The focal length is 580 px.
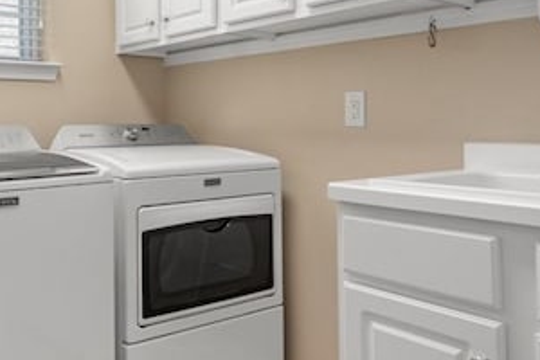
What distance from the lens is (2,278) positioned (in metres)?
1.48

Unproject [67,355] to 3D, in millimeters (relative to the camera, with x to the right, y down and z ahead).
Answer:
(-583, 505, 1640)

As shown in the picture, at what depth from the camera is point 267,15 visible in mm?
1951

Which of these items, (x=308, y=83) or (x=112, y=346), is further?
(x=308, y=83)

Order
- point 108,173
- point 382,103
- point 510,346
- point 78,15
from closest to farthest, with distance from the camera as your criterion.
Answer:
point 510,346
point 108,173
point 382,103
point 78,15

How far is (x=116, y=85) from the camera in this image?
8.57ft

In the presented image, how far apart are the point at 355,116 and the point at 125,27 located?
112 centimetres

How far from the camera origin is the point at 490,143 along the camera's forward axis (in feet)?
5.94

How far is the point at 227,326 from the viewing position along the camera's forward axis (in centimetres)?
213

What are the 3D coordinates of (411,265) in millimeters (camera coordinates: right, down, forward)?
(293, 180, 1363)

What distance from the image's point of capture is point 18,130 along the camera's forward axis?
2.11 metres

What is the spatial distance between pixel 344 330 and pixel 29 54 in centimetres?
171

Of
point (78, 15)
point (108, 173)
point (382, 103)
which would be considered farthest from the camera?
point (78, 15)

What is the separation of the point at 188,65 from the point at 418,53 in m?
1.15

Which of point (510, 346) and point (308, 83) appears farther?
point (308, 83)

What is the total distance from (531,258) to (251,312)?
1.19 m

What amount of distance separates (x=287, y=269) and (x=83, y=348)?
949 millimetres

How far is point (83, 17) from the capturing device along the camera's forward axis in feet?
8.09

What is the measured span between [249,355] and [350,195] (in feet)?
3.33

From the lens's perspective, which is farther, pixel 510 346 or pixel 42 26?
pixel 42 26

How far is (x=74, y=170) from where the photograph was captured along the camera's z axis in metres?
1.66

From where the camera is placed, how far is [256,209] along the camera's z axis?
2.20 m

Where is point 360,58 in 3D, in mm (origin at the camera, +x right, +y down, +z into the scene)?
(306, -429, 2098)
